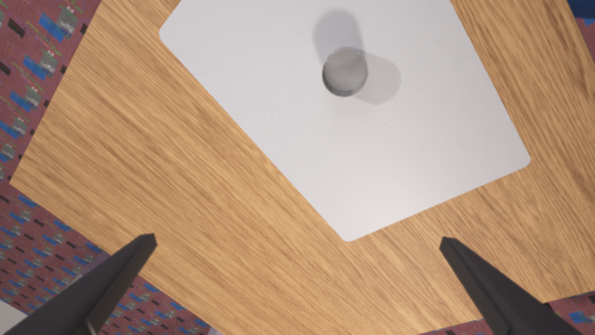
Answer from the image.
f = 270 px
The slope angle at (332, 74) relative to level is 0°.
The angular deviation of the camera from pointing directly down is 32°.
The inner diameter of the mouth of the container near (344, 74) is 2.3 inches.
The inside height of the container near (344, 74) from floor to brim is 1.1 inches.
